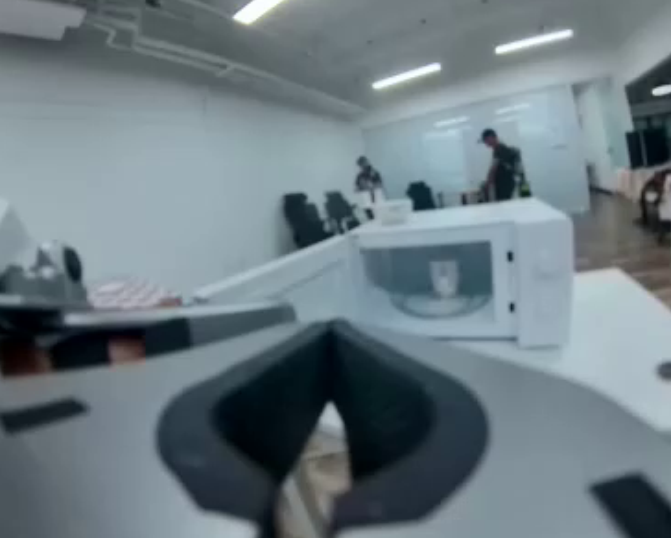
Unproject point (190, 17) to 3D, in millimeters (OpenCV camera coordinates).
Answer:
(-1792, -2894, 2189)

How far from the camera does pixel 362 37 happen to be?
147.76 inches

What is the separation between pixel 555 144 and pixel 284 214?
4704 mm

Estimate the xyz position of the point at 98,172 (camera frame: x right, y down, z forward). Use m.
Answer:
(-2.420, -0.829, 2.181)

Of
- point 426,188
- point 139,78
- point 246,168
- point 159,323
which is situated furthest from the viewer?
point 426,188

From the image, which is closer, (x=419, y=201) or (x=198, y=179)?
(x=198, y=179)

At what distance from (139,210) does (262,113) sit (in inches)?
95.02

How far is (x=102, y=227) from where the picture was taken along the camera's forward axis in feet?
7.500

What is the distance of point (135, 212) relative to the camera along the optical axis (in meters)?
2.535

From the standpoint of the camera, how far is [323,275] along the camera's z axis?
0.547 m

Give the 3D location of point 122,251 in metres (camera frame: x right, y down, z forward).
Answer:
(-2.168, -0.064, 2.465)

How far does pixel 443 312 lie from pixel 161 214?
310.8 centimetres

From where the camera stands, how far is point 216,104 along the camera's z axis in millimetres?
3151

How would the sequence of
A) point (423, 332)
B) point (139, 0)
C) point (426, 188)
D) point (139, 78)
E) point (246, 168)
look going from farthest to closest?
point (426, 188) → point (246, 168) → point (139, 78) → point (139, 0) → point (423, 332)

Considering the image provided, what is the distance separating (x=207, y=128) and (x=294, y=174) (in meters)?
1.608

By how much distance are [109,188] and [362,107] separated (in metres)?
5.147

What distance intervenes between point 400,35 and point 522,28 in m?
2.262

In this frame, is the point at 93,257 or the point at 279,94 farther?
the point at 279,94

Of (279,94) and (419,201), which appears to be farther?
(419,201)

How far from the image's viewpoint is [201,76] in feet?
9.567

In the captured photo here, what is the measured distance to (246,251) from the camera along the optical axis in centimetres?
366.7

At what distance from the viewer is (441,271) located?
0.672 m

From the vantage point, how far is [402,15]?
10.371ft
